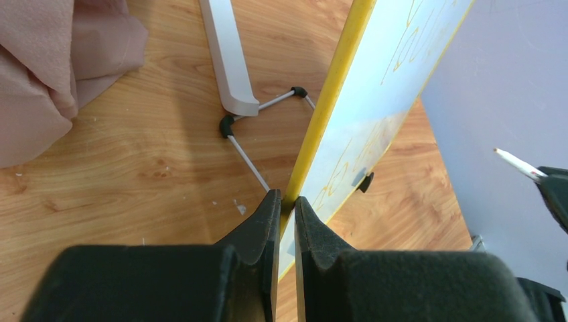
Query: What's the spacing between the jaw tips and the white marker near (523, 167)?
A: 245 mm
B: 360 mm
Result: A: 245 mm
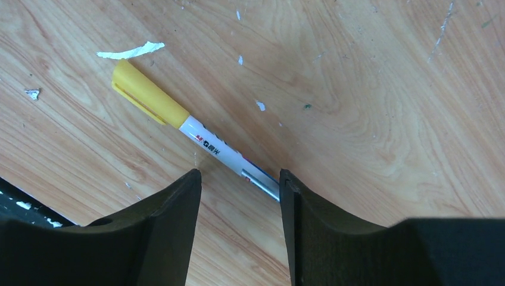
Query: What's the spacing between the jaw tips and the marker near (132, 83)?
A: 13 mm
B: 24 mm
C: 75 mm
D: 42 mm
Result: C: 75 mm
